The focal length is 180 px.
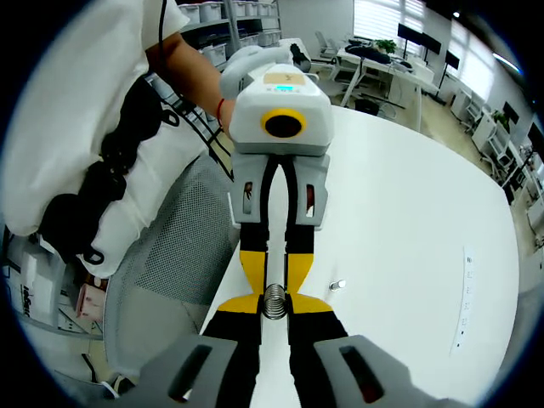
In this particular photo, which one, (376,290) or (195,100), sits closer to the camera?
(195,100)

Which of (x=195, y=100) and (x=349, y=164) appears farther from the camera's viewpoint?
(x=349, y=164)

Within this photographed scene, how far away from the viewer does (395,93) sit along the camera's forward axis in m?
1.805

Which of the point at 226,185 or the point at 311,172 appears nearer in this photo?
the point at 311,172

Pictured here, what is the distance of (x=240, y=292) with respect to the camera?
0.299 m

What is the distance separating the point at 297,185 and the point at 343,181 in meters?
0.296

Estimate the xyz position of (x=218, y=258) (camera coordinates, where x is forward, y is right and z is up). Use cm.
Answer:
(36.2, -12.2, -10.4)

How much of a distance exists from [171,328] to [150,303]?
0.233ft

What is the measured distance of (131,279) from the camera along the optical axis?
8.58 inches

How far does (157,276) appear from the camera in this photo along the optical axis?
260mm

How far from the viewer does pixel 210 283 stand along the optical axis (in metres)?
0.353

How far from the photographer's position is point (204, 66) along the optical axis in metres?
0.189

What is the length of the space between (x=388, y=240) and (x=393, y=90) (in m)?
2.831

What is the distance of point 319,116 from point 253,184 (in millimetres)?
75

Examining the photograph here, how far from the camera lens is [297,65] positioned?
1.360 m

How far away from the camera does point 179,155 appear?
8.92 inches

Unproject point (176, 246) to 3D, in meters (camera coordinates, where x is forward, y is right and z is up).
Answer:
(0.285, -0.180, -0.066)

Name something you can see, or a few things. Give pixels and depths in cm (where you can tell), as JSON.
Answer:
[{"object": "spring", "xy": [274, 301], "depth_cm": 10.1}, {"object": "grey mesh chair", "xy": [170, 263]}]
